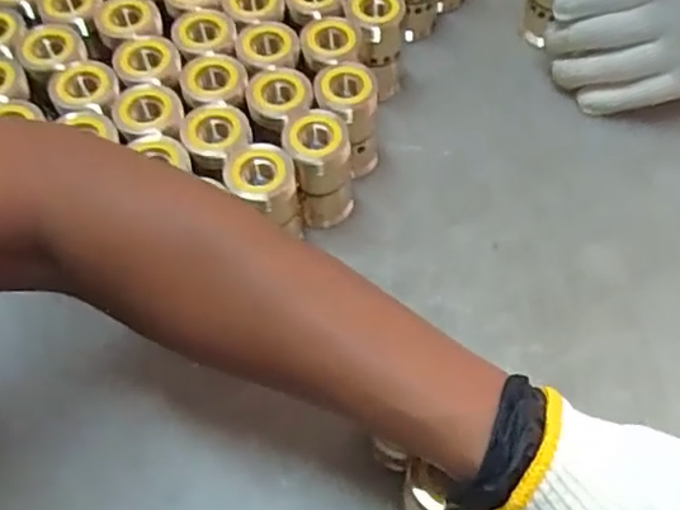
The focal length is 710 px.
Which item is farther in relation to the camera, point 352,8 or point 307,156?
point 352,8

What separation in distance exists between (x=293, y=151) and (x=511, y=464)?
230 mm

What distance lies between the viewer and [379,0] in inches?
19.15

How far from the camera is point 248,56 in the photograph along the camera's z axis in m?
0.46

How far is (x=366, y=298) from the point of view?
0.974 feet

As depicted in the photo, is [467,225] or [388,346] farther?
[467,225]

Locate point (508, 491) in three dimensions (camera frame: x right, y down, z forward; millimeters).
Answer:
(64, 90, 261)

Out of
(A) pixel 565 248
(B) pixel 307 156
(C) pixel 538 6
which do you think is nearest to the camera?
(B) pixel 307 156

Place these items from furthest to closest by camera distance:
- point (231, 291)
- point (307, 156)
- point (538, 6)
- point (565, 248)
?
point (538, 6) > point (565, 248) > point (307, 156) > point (231, 291)

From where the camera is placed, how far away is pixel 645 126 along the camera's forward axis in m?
0.52

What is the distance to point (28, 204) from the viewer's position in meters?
0.28

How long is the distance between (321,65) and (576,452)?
290 millimetres

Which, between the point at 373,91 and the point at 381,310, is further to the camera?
the point at 373,91

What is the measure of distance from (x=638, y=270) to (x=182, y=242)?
0.31 m

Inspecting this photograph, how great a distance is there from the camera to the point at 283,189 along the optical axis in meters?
0.41

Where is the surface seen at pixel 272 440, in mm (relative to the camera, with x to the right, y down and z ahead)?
(-38, 107, 407)

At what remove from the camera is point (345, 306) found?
0.955 ft

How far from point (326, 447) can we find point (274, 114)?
0.20 meters

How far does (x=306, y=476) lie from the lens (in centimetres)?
39.3

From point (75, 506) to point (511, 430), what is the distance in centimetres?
25.1

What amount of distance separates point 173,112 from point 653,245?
1.064ft

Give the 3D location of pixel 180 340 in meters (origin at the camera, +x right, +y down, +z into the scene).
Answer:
(-0.066, 0.037, 0.302)

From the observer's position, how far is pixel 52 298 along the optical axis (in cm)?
45.3
